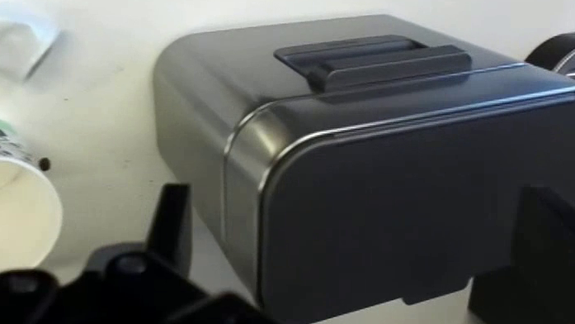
- How far off is the recessed handle near (389, 64) from whoever took this picture (cm)? Round it.
- Approx. 37 cm
